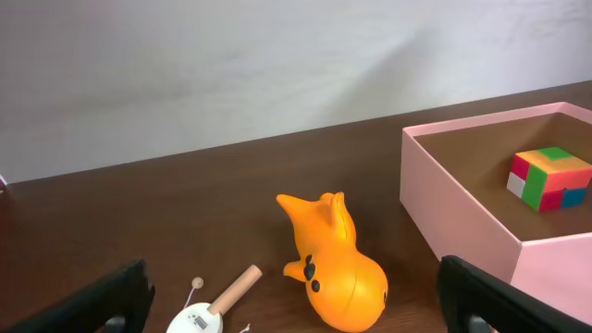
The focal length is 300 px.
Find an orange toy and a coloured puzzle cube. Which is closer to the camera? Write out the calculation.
Orange toy: pixel (342, 276), depth ≈ 22.3 cm
Coloured puzzle cube: pixel (549, 177), depth ≈ 30.6 cm
Depths: 22.3 < 30.6
Closer to the camera: orange toy
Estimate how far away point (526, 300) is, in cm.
6.4
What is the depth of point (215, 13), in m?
0.520
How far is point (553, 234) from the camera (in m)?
0.301
